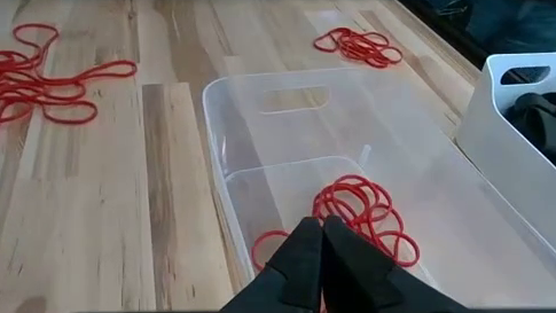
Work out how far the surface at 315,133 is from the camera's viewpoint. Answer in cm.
34.0 cm
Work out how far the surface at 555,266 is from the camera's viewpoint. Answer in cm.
25.6 cm
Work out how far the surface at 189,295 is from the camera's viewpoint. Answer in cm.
21.8 cm
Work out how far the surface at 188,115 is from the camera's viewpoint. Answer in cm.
33.9 cm
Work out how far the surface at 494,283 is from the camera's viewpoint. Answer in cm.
24.5 cm
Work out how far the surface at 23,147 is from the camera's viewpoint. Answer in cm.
28.8 cm
